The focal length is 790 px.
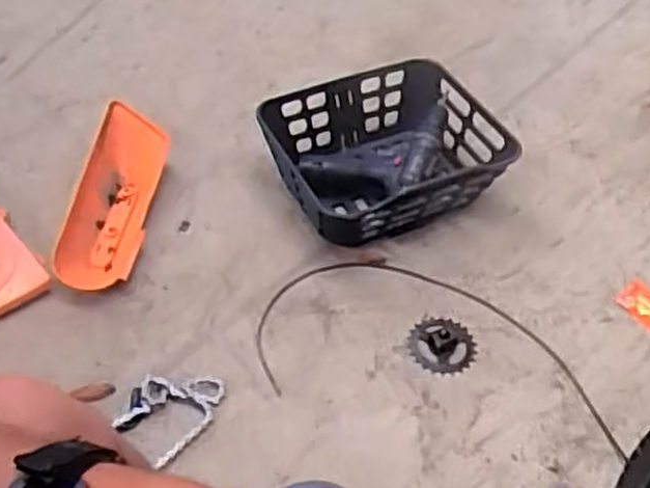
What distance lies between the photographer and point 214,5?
1546 millimetres

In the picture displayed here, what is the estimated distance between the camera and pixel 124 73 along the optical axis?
135.5 centimetres

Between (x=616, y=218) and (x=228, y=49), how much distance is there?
732 mm

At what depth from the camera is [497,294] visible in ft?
3.605

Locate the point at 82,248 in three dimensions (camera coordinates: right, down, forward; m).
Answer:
(-0.341, 0.007, 1.096)

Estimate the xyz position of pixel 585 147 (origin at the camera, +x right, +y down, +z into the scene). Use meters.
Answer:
(0.427, -0.158, 1.320)

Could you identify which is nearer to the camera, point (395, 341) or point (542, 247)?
point (395, 341)

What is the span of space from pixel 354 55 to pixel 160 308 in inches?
26.55

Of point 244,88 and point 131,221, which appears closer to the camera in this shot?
point 131,221

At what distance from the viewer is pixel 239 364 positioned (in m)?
1.004

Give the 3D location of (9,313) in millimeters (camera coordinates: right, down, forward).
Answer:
(-414, 91, 1019)

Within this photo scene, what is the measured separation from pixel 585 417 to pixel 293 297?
39.7 cm

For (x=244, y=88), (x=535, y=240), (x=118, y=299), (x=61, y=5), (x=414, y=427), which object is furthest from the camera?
(x=61, y=5)

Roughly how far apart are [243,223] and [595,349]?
0.516m

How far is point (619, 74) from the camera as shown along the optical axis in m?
1.465

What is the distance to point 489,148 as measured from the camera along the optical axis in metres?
1.205

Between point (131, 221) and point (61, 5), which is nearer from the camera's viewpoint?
point (131, 221)

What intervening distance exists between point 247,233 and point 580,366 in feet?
1.607

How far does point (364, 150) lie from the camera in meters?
1.262

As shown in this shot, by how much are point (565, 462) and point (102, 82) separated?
94.1cm

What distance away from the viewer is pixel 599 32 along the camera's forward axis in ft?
5.060

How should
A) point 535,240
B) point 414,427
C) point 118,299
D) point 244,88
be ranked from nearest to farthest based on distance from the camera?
point 414,427, point 118,299, point 535,240, point 244,88

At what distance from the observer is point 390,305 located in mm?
1075
